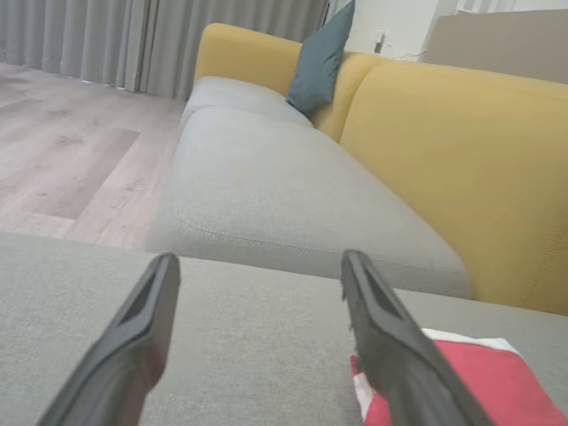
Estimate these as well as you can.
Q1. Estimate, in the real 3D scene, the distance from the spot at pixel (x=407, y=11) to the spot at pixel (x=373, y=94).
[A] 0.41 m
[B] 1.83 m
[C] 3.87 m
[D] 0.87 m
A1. [D] 0.87 m

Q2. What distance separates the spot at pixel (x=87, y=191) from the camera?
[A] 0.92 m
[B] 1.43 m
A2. [B] 1.43 m

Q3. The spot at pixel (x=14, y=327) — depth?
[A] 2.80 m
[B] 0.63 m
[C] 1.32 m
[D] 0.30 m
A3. [D] 0.30 m

